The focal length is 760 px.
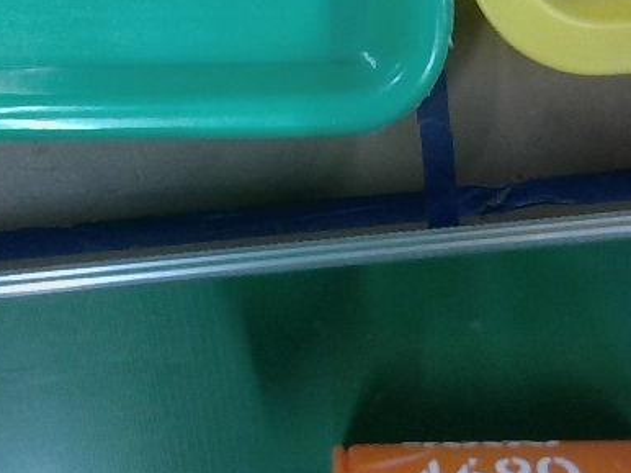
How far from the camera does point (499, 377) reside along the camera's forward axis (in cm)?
17.8

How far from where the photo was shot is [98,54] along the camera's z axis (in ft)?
0.752

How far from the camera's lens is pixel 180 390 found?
0.589 ft

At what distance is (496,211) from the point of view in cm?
23.8

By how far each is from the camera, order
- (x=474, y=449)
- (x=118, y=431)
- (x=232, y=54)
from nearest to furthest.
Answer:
(x=474, y=449), (x=118, y=431), (x=232, y=54)

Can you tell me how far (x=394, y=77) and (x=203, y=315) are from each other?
0.269ft

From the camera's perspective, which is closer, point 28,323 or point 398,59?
point 28,323

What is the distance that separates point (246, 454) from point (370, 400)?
3.2cm

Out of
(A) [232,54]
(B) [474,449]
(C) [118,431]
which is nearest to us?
(B) [474,449]

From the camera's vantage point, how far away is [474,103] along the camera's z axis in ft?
0.764

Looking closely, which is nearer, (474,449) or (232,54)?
(474,449)

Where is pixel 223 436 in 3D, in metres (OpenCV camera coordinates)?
(-0.022, 0.047, 0.182)

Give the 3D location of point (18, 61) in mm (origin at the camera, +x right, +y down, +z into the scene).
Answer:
(-88, -52, 229)

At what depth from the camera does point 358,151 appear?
0.236m

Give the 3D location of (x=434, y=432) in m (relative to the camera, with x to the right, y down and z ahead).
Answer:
(0.028, 0.046, 0.181)

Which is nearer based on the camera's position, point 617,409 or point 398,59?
point 617,409

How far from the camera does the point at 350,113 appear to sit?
20.4cm

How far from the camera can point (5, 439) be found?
183mm

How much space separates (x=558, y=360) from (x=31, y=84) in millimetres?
164

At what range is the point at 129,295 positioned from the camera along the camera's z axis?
0.574ft

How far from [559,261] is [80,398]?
0.378 feet

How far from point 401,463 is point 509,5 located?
120 millimetres

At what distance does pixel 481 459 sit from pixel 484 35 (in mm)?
130
